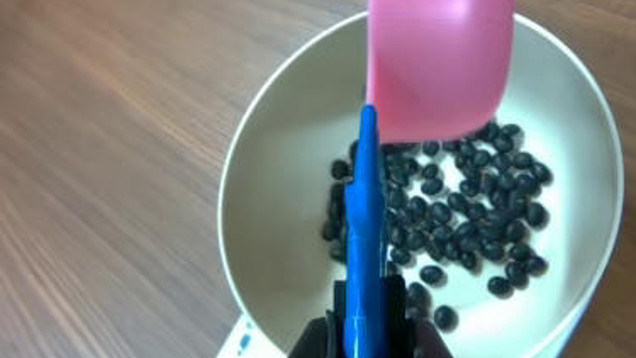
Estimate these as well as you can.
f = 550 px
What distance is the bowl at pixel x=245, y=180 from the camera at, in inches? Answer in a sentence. Seen from the camera, the bowl at pixel x=245, y=180 lies at a depth of 10.4 in.
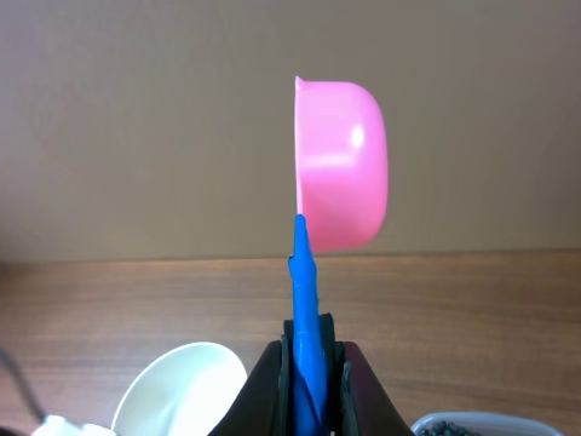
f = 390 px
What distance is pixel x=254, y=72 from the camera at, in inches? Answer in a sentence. Seen from the camera, pixel x=254, y=72 lies at a depth of 20.1 in.
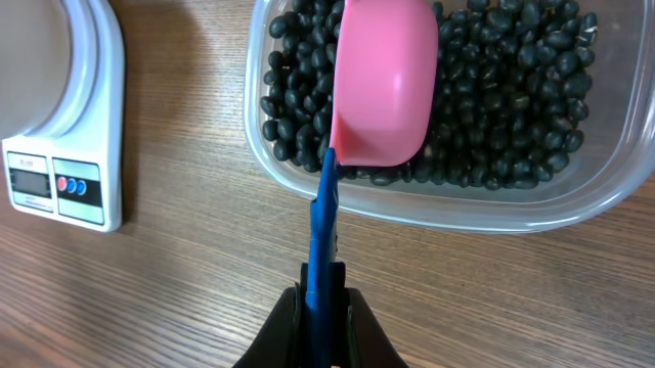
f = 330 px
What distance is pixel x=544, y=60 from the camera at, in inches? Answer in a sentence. Seen from the camera, pixel x=544, y=60 lies at a depth of 5.8 in.
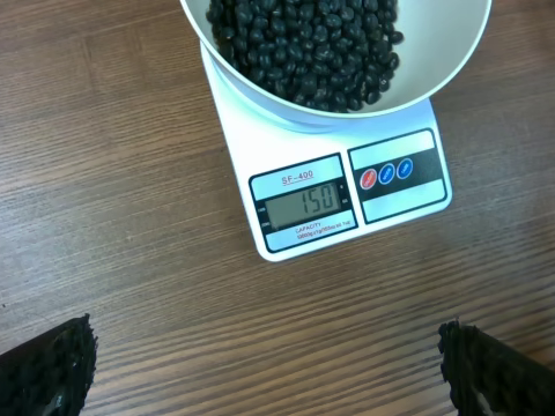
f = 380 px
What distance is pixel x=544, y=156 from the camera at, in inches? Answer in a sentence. Seen from the camera, pixel x=544, y=156 lies at a depth of 12.2 in.
